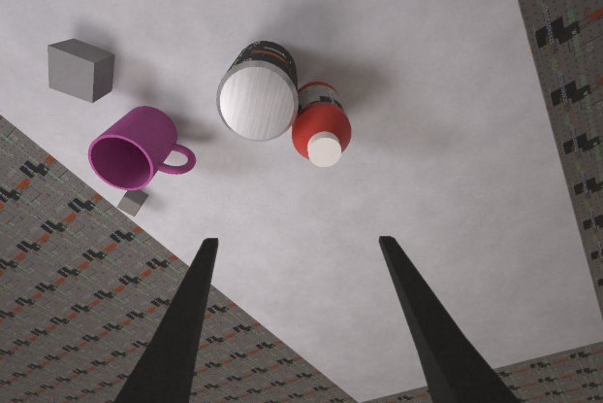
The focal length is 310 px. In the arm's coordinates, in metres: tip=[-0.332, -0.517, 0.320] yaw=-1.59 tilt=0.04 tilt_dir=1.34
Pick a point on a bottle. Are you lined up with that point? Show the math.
Bottle: pixel (320, 124)
Where the gripper would land: (294, 90)
Error right in the picture ≈ 0.023 m
Error up in the picture ≈ -0.002 m
Picture right, in the arm's axes = (cos(yaw), sin(yaw)) = (cos(-1.59), sin(-1.59)) = (-0.019, -1.000)
Picture up, in the arm's axes = (-sin(yaw), cos(yaw)) = (1.000, -0.019)
Move = error right · picture right + error up · picture up = 0.023 · (-0.019, -1.000) + (-0.002) · (1.000, -0.019) = (-0.002, -0.023) m
New position = tip + move = (-0.332, -0.517) + (-0.002, -0.023) = (-0.334, -0.540) m
Length of the move = √((-0.002)² + (-0.023)²) = 0.023 m
Lined up (within 0.02 m)? 0.023 ≥ 0.02, so no
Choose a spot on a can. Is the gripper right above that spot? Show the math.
Can: pixel (259, 92)
Where the gripper would land: (294, 90)
Error right in the picture ≈ -0.032 m
Error up in the picture ≈ 0.029 m
Picture right, in the arm's axes = (cos(yaw), sin(yaw)) = (cos(-1.59), sin(-1.59)) = (-0.019, -1.000)
Picture up, in the arm's axes = (-sin(yaw), cos(yaw)) = (1.000, -0.019)
Move = error right · picture right + error up · picture up = -0.032 · (-0.019, -1.000) + 0.029 · (1.000, -0.019) = (0.030, 0.031) m
New position = tip + move = (-0.332, -0.517) + (0.030, 0.031) = (-0.302, -0.486) m
Length of the move = √(0.030² + 0.031²) = 0.043 m
Lined up (within 0.02 m)? 0.043 ≥ 0.02, so no
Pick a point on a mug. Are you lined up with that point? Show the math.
Mug: pixel (128, 159)
Where the gripper would land: (294, 90)
Error right in the picture ≈ -0.212 m
Error up in the picture ≈ -0.079 m
Picture right, in the arm's axes = (cos(yaw), sin(yaw)) = (cos(-1.59), sin(-1.59)) = (-0.019, -1.000)
Picture up, in the arm's axes = (-sin(yaw), cos(yaw)) = (1.000, -0.019)
Move = error right · picture right + error up · picture up = -0.212 · (-0.019, -1.000) + (-0.079) · (1.000, -0.019) = (-0.075, 0.214) m
New position = tip + move = (-0.332, -0.517) + (-0.075, 0.214) = (-0.407, -0.303) m
Length of the move = √((-0.075)² + 0.214²) = 0.227 m
Lined up (within 0.02 m)? 0.227 ≥ 0.02, so no
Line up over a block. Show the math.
Block: pixel (132, 201)
Where the gripper would land: (294, 90)
Error right in the picture ≈ -0.230 m
Error up in the picture ≈ -0.150 m
Picture right, in the arm's axes = (cos(yaw), sin(yaw)) = (cos(-1.59), sin(-1.59)) = (-0.019, -1.000)
Picture up, in the arm's axes = (-sin(yaw), cos(yaw)) = (1.000, -0.019)
Move = error right · picture right + error up · picture up = -0.230 · (-0.019, -1.000) + (-0.150) · (1.000, -0.019) = (-0.146, 0.233) m
New position = tip + move = (-0.332, -0.517) + (-0.146, 0.233) = (-0.478, -0.284) m
Length of the move = √((-0.146)² + 0.233²) = 0.275 m
Lined up to begin with (within 0.02 m)? 0.275 ≥ 0.02, so no
